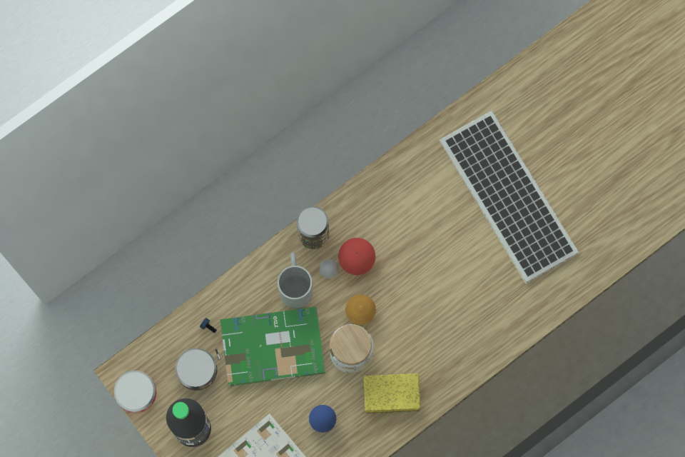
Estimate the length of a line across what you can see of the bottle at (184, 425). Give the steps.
True span ≈ 7.2 cm
Edge pixels: (173, 433), (204, 412)
Apparent span = √((204 - 173)² + (433 - 412)²) = 37 px
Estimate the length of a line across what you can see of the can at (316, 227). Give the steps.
True span ≈ 6.4 cm
Edge pixels: (297, 227), (328, 227)
Apparent span = 328 - 297 = 31 px
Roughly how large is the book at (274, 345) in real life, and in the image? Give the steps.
True span ≈ 20.1 cm
Edge pixels: (224, 352), (320, 340)
Apparent span = √((320 - 224)² + (352 - 340)²) = 97 px
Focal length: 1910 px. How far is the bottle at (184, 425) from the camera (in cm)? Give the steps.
Depth = focal length · true span / apparent span = 1910 · 7.2 / 37 = 371.7 cm
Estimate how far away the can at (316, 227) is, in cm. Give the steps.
Depth = focal length · true span / apparent span = 1910 · 6.4 / 31 = 394.3 cm
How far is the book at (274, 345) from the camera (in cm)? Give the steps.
Depth = focal length · true span / apparent span = 1910 · 20.1 / 97 = 395.8 cm
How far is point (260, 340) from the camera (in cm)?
395.4
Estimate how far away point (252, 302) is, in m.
3.99
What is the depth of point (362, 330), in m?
3.87
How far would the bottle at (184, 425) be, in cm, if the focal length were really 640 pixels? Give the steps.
Depth = focal length · true span / apparent span = 640 · 7.2 / 37 = 124.5 cm
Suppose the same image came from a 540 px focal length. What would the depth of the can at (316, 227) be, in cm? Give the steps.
Depth = focal length · true span / apparent span = 540 · 6.4 / 31 = 111.5 cm
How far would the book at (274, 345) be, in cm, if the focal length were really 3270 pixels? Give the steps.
Depth = focal length · true span / apparent span = 3270 · 20.1 / 97 = 677.6 cm
